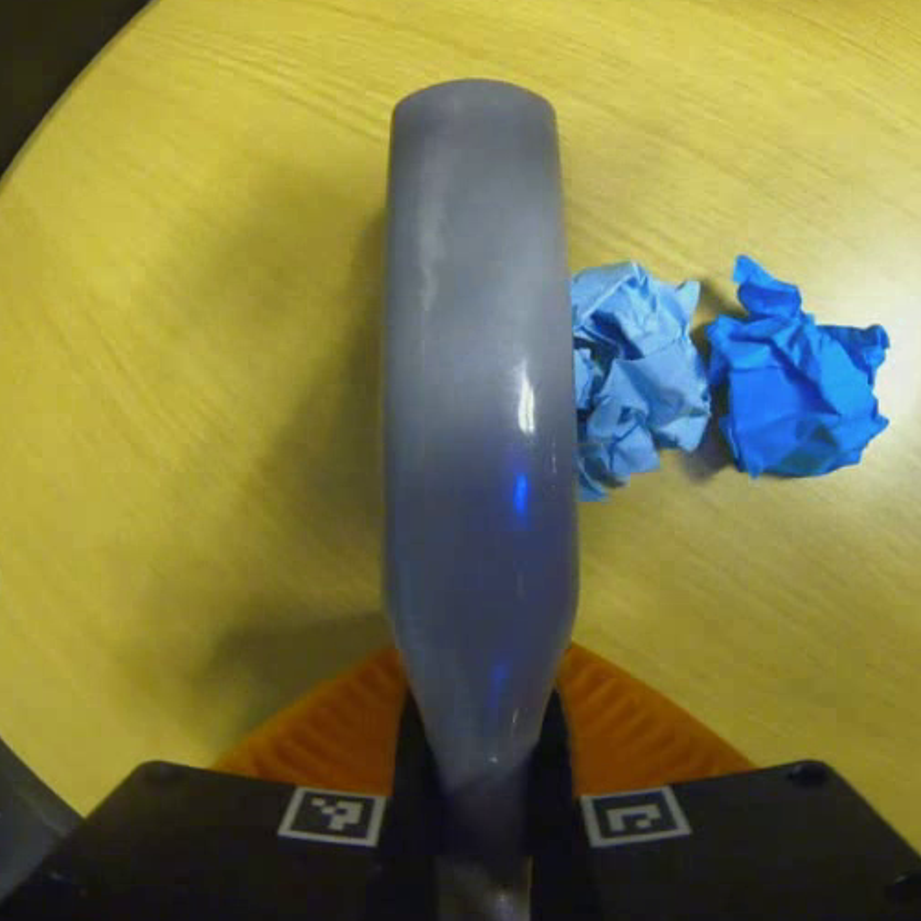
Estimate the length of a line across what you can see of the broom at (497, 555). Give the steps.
True span ≈ 3.5 cm
Edge pixels: (384, 557), (575, 555)
Apparent span = √((575 − 384)² + (557 − 555)²) = 191 px
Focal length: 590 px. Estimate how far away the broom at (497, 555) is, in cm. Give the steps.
Depth = focal length × true span / apparent span = 590 × 3.5 / 191 = 10.8 cm
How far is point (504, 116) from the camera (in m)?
0.117
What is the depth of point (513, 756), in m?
0.089
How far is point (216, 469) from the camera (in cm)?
16.3
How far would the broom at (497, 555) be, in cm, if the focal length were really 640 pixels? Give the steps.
Depth = focal length × true span / apparent span = 640 × 3.5 / 191 = 11.7 cm
